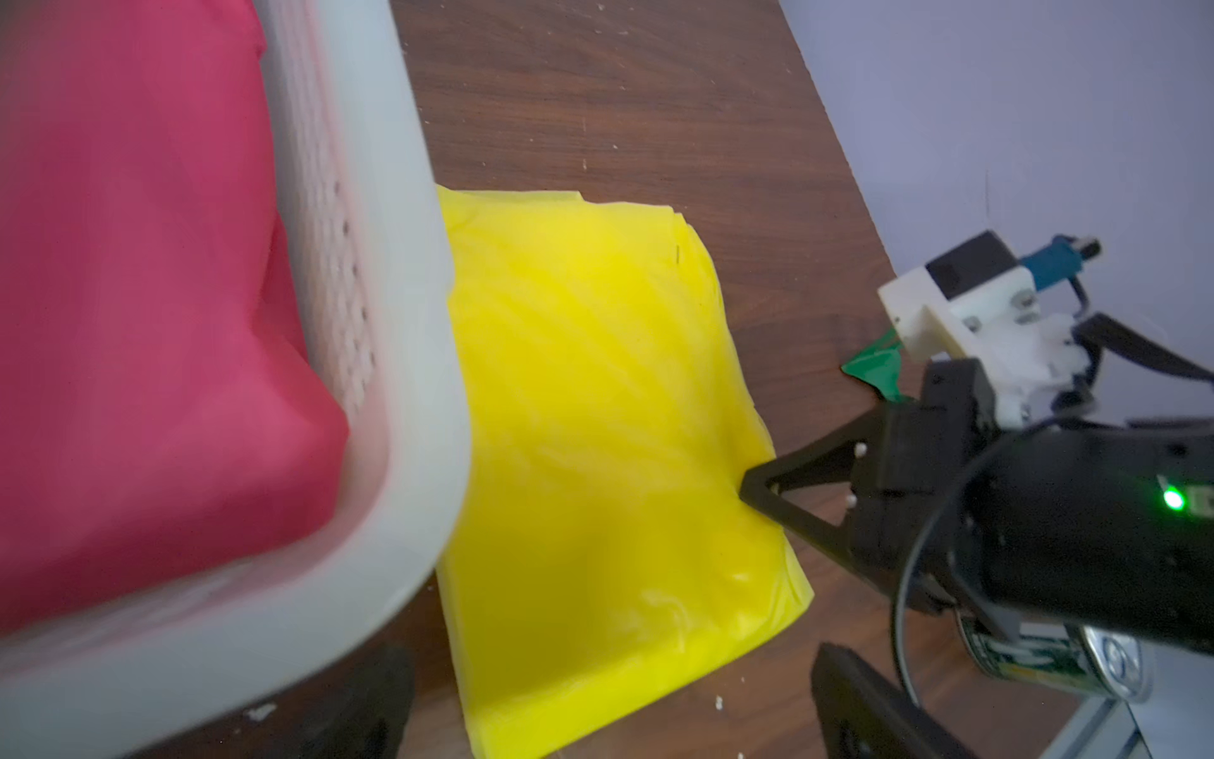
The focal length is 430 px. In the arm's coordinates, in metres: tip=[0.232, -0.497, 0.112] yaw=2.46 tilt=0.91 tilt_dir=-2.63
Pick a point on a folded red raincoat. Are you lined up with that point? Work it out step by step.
Folded red raincoat: at (145, 296)
Going straight down, the gripper lands at: (520, 614)
Error right in the image ≈ -0.101 m
Error up in the image ≈ 0.066 m
Image right, in the arm's axes = (cos(yaw), sin(yaw)) = (cos(2.46), sin(2.46)) = (-0.777, 0.630)
Image up, in the arm's axes = (-sin(yaw), cos(yaw)) = (-0.630, -0.777)
Move = error right * image right + error up * image up = -0.101 * (-0.777, 0.630) + 0.066 * (-0.630, -0.777) = (0.037, -0.115) m
Goal = tip + move = (0.232, -0.497) + (0.037, -0.115) = (0.269, -0.612) m
Distance to move = sqrt(0.037^2 + (-0.115)^2) = 0.121 m
Lined up (within 0.02 m)? 0.121 >= 0.02, so no
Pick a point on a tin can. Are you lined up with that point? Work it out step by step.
Tin can: at (1051, 658)
Going straight down, the gripper lands at: (520, 614)
Error right in the image ≈ 0.275 m
Error up in the image ≈ -0.028 m
Image right, in the arm's axes = (cos(yaw), sin(yaw)) = (cos(2.46), sin(2.46)) = (-0.777, 0.630)
Image up, in the arm's axes = (-sin(yaw), cos(yaw)) = (-0.630, -0.777)
Move = error right * image right + error up * image up = 0.275 * (-0.777, 0.630) + (-0.028) * (-0.630, -0.777) = (-0.196, 0.195) m
Goal = tip + move = (0.232, -0.497) + (-0.196, 0.195) = (0.036, -0.302) m
Distance to move = sqrt((-0.196)^2 + 0.195^2) = 0.276 m
Lined up (within 0.02 m)? 0.276 >= 0.02, so no
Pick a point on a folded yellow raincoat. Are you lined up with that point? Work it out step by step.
Folded yellow raincoat: at (590, 427)
Going straight down, the gripper lands at: (520, 614)
Error right in the image ≈ 0.027 m
Error up in the image ≈ 0.071 m
Image right, in the arm's axes = (cos(yaw), sin(yaw)) = (cos(2.46), sin(2.46)) = (-0.777, 0.630)
Image up, in the arm's axes = (-sin(yaw), cos(yaw)) = (-0.630, -0.777)
Move = error right * image right + error up * image up = 0.027 * (-0.777, 0.630) + 0.071 * (-0.630, -0.777) = (-0.066, -0.038) m
Goal = tip + move = (0.232, -0.497) + (-0.066, -0.038) = (0.166, -0.535) m
Distance to move = sqrt((-0.066)^2 + (-0.038)^2) = 0.076 m
Lined up (within 0.02 m)? 0.076 >= 0.02, so no
